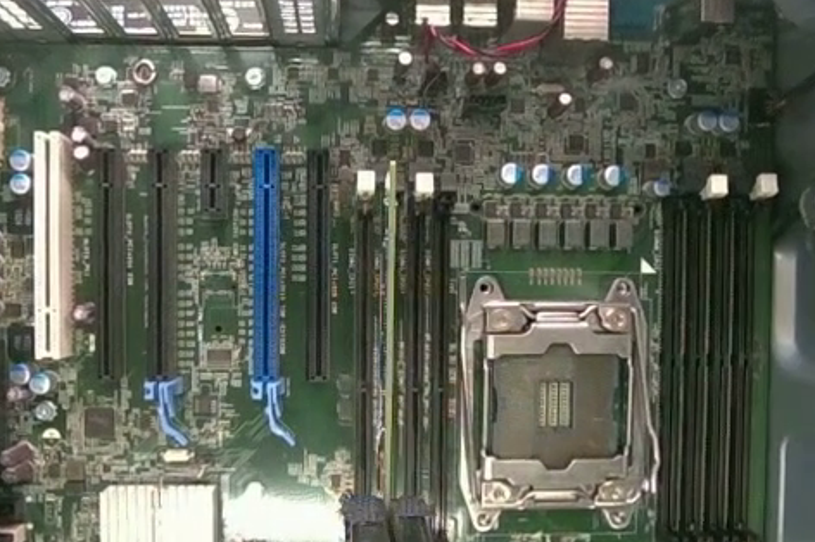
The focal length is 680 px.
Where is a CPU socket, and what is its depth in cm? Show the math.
Pixel: (553, 415)
Endpoints: (555, 302), (555, 508)
Apparent size = 508 - 302 = 206 px
Real size ≈ 8.3 cm
Distance = focal length · real size / apparent size = 680 · 8.3 / 206 = 27.4 cm
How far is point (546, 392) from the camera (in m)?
0.274
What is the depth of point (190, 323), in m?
0.271
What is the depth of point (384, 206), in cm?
26.8
